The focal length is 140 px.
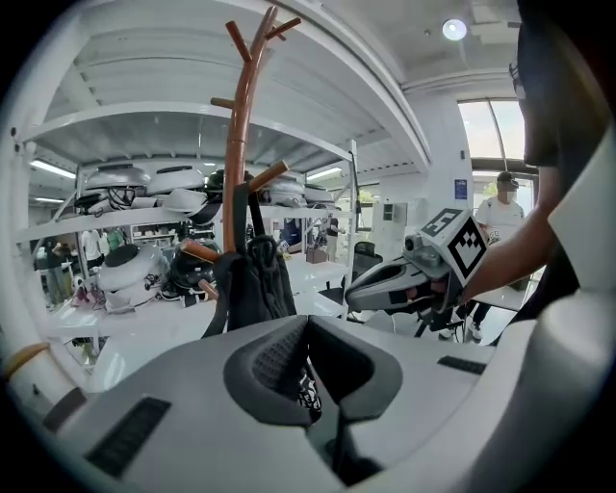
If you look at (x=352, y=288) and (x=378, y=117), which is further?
(x=378, y=117)

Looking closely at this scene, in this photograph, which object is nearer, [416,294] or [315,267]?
[416,294]

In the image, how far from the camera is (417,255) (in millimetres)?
184

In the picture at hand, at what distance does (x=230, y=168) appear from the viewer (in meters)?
0.203

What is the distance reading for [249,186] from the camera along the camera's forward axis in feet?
0.671

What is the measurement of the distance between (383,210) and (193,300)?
419.3 cm

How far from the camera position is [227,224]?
0.716 ft

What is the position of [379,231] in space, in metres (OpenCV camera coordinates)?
(1.937, -0.395, 3.797)

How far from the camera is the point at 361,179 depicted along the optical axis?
14.092 feet

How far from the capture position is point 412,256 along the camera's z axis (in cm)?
19.4

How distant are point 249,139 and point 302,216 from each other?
56.9 cm

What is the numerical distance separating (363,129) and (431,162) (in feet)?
7.744

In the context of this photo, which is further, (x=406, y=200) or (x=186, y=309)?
(x=406, y=200)

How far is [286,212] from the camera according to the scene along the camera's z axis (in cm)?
71.3

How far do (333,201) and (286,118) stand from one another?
190.4 cm

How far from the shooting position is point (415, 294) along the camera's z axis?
15.6cm

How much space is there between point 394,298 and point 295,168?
151.6 cm

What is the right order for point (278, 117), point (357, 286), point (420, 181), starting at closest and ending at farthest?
1. point (357, 286)
2. point (278, 117)
3. point (420, 181)

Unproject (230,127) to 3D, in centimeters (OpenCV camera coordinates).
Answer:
(-13.5, -20.2, 19.0)

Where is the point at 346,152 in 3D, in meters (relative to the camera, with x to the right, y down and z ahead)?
(0.273, -0.686, 0.947)

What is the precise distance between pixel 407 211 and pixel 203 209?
4.270 metres

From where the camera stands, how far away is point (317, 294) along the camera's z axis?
1.533m

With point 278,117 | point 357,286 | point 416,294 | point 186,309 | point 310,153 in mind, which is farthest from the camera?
point 278,117
